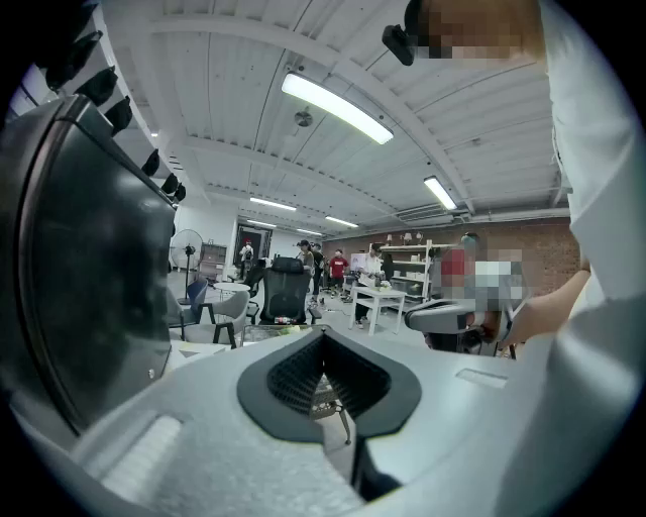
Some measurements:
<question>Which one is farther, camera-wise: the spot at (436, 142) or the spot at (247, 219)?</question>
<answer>That would be the spot at (247, 219).</answer>
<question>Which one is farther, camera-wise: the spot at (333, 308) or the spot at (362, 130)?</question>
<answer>That would be the spot at (333, 308).</answer>
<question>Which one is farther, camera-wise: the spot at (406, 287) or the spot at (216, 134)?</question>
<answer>That would be the spot at (406, 287).</answer>
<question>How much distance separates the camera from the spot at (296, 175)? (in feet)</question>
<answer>8.7 ft or so.</answer>
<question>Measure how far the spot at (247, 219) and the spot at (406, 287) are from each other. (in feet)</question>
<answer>That's roughly 17.2 ft.</answer>
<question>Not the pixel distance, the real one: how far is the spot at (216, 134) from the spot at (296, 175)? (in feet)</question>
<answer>Just about 5.2 ft.</answer>
